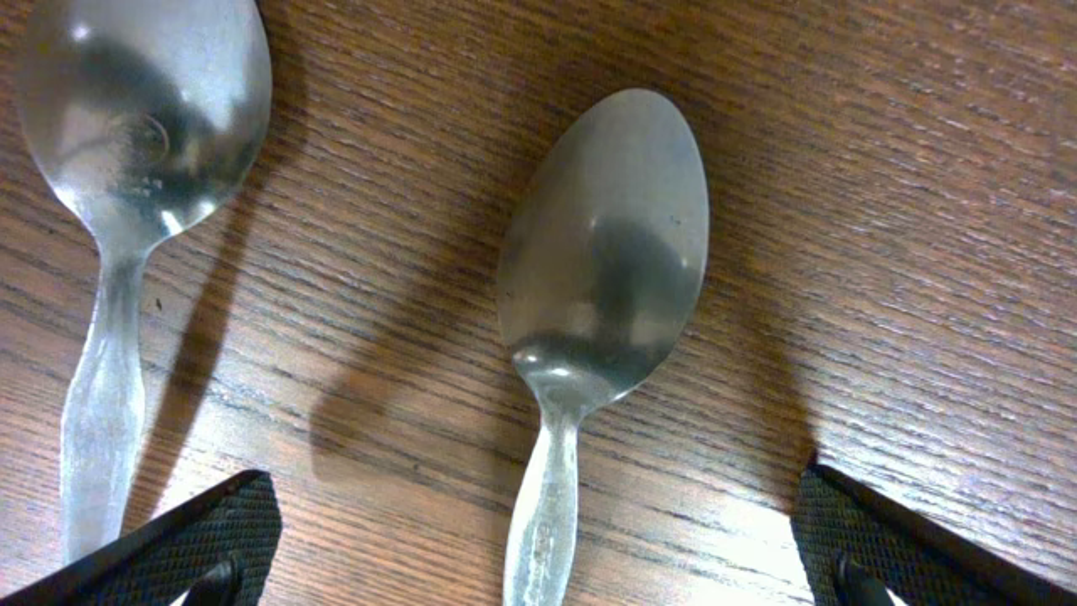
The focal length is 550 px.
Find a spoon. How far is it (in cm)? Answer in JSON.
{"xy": [603, 253], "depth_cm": 7.2}
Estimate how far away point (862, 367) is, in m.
0.088
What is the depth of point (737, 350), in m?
0.089
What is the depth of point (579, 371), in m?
0.075
